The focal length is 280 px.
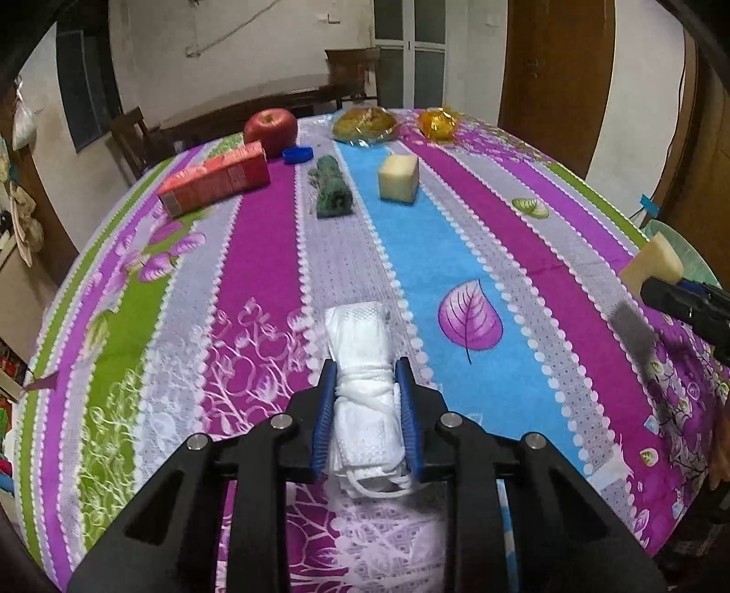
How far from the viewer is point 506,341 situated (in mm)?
143

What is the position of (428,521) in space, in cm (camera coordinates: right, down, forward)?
(2.5, 8.9, 8.8)

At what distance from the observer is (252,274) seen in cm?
18.6

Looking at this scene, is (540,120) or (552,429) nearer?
(552,429)

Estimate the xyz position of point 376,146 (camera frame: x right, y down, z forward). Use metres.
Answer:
(0.012, -0.216, 0.344)

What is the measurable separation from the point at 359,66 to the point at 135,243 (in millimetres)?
2180

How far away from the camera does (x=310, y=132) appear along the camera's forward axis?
41.5 centimetres

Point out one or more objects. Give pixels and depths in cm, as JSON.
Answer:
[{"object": "striped tablecloth", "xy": [256, 274], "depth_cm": 18.6}, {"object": "blue cap", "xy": [297, 154], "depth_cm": 31.2}, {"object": "rolled white face mask", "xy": [362, 365], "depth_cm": 11.5}, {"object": "orange wrapper", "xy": [437, 122], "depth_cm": 34.9}, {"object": "wrapped bun", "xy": [363, 123], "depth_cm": 33.8}, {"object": "red carton", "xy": [214, 182], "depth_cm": 25.1}]

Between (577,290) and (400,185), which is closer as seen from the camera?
(577,290)

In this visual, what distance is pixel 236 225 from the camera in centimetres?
23.0

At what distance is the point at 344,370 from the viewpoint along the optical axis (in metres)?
0.116

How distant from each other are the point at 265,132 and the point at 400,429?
37.6 cm

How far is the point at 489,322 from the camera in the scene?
0.151m

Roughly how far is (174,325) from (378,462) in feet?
0.522

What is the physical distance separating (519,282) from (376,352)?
118 millimetres

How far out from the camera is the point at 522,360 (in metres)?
0.134

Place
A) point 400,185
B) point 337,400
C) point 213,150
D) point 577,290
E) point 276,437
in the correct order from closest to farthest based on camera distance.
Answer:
point 276,437
point 337,400
point 577,290
point 400,185
point 213,150

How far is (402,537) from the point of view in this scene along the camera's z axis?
0.275 ft
